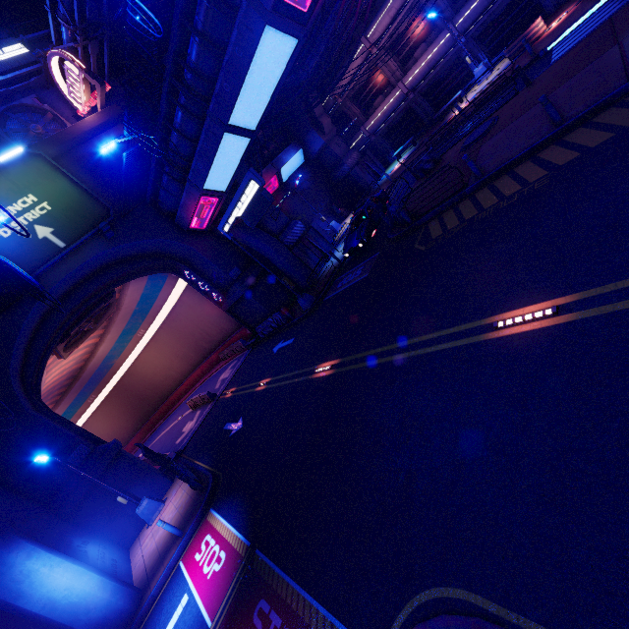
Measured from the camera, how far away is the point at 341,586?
5.64 metres

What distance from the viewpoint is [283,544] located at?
24.7 feet

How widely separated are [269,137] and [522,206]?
26068 millimetres

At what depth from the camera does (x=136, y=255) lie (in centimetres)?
2262

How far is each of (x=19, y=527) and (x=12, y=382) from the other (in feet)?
24.2

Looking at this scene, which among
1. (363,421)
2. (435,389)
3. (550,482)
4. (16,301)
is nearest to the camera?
(550,482)

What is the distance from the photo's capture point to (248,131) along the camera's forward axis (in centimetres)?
1520

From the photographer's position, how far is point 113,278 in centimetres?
2209

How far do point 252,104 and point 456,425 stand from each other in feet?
49.0

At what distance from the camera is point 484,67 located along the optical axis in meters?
23.6

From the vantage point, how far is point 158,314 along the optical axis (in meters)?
34.8

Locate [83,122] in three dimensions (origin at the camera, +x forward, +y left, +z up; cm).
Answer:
(2083, 1533, 1272)

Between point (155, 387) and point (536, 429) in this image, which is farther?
point (155, 387)

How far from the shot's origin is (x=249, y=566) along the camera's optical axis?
8.02m

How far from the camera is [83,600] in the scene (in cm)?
1026

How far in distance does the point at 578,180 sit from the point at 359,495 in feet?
30.5

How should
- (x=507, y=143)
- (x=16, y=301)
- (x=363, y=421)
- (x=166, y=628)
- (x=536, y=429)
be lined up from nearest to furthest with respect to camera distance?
(x=536, y=429)
(x=363, y=421)
(x=166, y=628)
(x=507, y=143)
(x=16, y=301)

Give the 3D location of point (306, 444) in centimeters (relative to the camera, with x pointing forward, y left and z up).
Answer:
(975, 26, -404)

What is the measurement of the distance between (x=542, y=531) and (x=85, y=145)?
2837 cm

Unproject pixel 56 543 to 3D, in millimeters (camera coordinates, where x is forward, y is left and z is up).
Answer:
(12281, 10074, -8923)

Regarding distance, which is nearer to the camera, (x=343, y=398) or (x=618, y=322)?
(x=618, y=322)

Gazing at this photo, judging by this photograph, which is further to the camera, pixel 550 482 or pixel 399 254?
pixel 399 254

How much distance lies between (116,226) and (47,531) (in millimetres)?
16568
